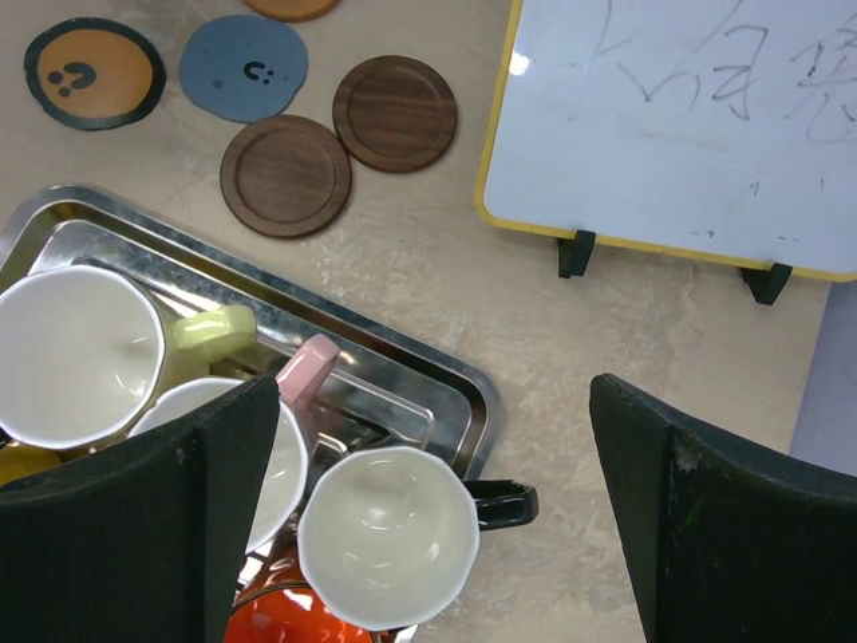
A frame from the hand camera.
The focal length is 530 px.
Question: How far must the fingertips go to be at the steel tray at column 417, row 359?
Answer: 21.1 centimeters.

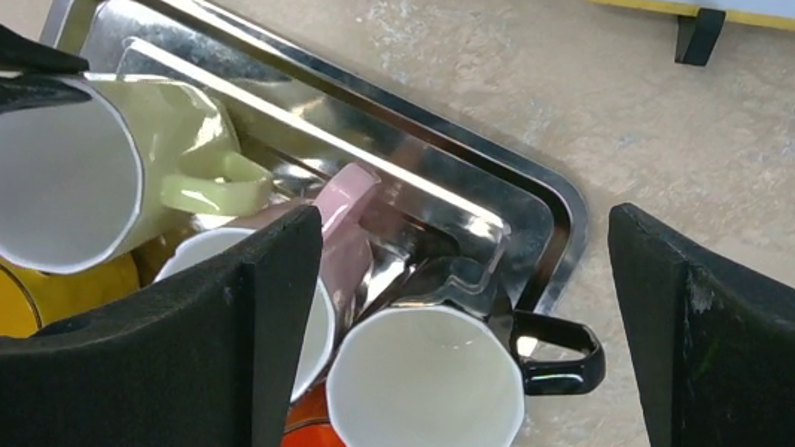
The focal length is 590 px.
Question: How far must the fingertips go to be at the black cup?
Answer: 14.0 centimeters.

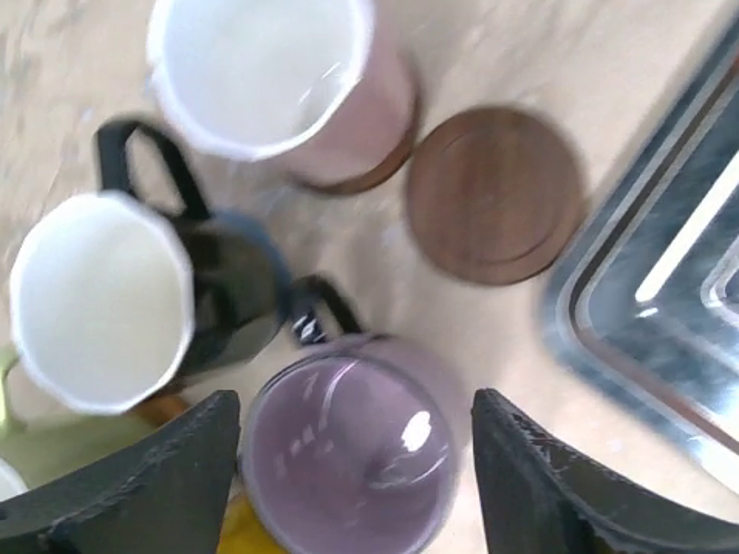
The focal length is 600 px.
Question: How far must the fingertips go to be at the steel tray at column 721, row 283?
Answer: 21.7 centimeters.

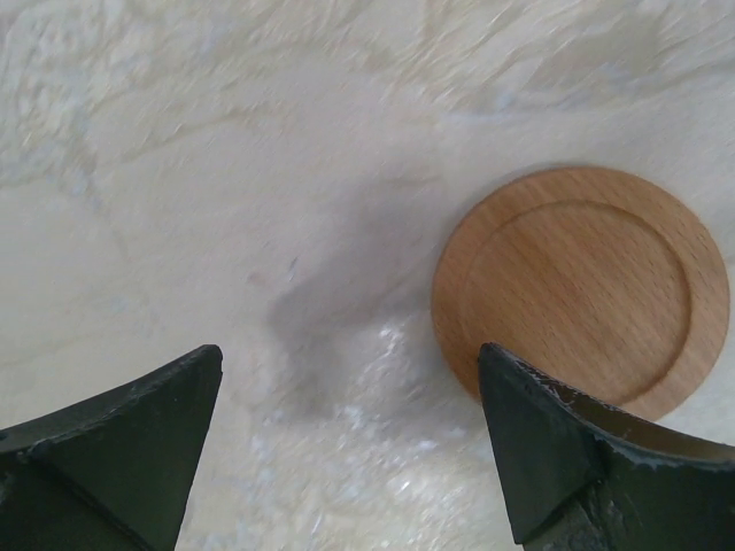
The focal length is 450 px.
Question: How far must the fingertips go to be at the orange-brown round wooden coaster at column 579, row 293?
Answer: 7.8 centimeters.

